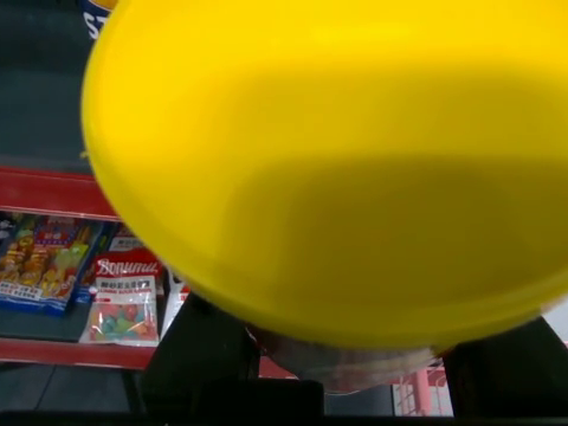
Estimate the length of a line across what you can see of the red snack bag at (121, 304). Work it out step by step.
True size ≈ 15.8 cm
Edge pixels: (119, 343), (125, 252)
Size in the image = √((125 - 119)² + (343 - 252)²) = 91 px
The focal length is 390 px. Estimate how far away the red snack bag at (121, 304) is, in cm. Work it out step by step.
Depth = focal length × true size / size in the image = 390 × 15.8 / 91 = 67.7 cm
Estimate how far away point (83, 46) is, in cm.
46.9
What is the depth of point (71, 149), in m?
0.346
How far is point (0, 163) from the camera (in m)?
0.327
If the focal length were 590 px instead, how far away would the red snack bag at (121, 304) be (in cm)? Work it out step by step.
Depth = focal length × true size / size in the image = 590 × 15.8 / 91 = 102.4 cm
